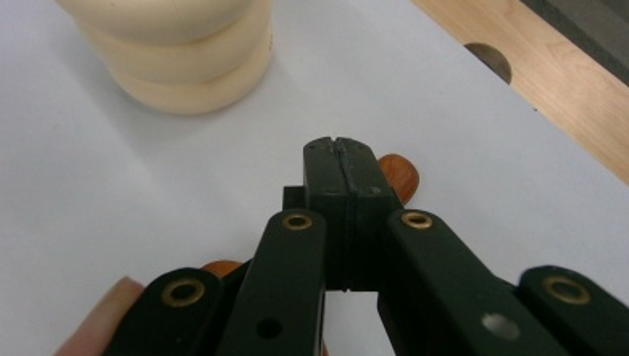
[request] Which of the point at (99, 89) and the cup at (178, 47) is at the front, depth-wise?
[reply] cup at (178, 47)
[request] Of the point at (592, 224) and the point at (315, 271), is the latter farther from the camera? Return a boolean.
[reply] False
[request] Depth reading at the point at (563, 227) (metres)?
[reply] 0.23
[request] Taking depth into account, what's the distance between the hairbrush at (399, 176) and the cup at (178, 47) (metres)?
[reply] 0.14
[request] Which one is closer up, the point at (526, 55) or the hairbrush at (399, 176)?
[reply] hairbrush at (399, 176)
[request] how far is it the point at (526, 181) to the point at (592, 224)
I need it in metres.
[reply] 0.05
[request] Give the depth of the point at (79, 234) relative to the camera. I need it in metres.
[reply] 0.19
